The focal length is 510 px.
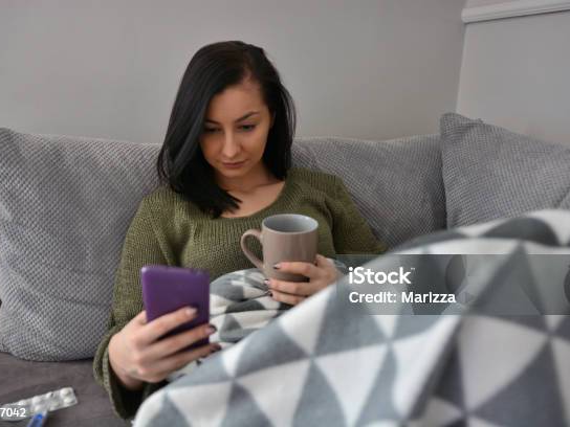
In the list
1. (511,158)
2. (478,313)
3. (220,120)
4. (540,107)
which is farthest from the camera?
(540,107)

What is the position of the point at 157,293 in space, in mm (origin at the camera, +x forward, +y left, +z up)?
(589, 147, -93)

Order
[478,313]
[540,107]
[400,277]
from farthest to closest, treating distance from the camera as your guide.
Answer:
[540,107] > [400,277] > [478,313]

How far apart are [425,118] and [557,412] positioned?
1.38 meters

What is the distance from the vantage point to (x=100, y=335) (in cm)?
104

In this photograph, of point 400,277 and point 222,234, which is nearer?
point 400,277

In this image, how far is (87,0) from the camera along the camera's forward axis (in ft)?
4.11

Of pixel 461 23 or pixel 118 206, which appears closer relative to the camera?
pixel 118 206

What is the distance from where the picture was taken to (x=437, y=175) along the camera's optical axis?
4.46 feet

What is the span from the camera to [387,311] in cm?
57

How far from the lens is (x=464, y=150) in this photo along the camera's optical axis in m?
1.26

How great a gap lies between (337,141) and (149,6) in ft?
1.97

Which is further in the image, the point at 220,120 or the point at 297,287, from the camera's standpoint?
the point at 220,120

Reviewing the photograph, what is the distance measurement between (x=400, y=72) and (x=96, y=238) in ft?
3.67

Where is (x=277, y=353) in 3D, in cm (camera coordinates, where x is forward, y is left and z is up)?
(57, 1, -16)

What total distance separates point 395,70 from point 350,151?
0.50m

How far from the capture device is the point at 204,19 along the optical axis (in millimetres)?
1382

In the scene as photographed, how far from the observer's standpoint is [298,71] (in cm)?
154

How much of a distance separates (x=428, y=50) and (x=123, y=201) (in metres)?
1.14

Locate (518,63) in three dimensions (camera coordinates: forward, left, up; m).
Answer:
(1.53, -0.70, 0.45)

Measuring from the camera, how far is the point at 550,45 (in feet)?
4.66

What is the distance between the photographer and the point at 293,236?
703 millimetres

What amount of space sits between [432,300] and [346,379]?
0.17m
